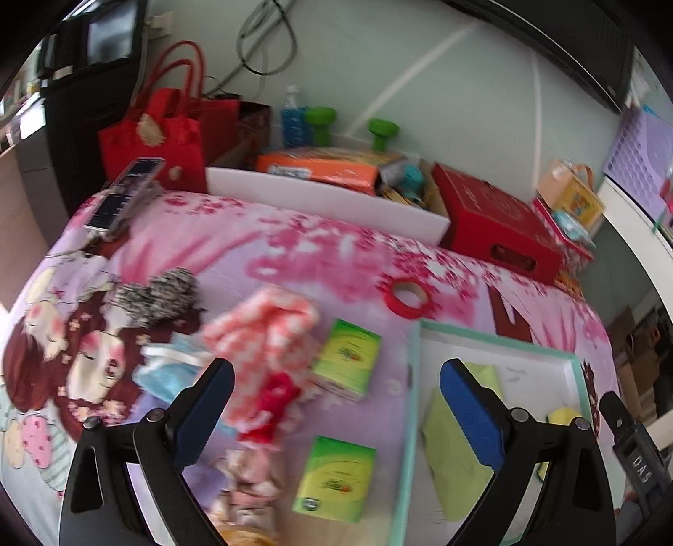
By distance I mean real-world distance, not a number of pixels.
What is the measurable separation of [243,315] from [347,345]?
9.2cm

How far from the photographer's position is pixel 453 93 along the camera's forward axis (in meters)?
0.44

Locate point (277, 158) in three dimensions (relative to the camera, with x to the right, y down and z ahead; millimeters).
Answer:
(-104, -237, 417)

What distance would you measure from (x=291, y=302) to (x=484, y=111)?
26.08 inches

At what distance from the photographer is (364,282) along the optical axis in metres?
0.30

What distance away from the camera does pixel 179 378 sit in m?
0.14

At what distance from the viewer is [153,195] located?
0.34 metres

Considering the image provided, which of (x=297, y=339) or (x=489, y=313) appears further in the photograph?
(x=489, y=313)

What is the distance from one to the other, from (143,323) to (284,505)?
0.20 metres

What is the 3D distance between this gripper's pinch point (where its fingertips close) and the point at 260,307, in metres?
0.08

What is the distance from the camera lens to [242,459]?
0.14 meters

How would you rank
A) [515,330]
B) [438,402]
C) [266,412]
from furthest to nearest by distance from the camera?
[515,330] > [438,402] > [266,412]

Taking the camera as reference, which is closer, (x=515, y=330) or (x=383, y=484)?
(x=383, y=484)

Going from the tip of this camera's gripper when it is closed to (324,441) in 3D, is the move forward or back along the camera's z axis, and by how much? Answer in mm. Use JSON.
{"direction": "forward", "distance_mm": 33}

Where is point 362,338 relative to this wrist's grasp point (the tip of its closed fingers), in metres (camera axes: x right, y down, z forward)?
(0.025, 0.009, 0.099)

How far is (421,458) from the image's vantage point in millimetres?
180

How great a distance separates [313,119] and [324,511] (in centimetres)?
63.5

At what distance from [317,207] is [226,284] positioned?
19.6 cm

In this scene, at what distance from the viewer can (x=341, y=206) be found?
0.38 meters

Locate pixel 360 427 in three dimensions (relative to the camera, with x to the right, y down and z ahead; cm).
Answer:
(2.1, 11.6, 19.5)

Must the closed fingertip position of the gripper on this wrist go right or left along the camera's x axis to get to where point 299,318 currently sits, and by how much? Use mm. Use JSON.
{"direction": "left", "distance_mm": 27}

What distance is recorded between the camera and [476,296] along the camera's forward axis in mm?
327

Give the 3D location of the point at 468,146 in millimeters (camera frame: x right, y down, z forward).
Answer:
(347, -373, 533)

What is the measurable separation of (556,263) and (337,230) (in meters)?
0.53

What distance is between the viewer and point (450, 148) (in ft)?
1.80

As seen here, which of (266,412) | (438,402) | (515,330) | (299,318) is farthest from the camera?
(515,330)

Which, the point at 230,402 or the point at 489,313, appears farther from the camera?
the point at 489,313
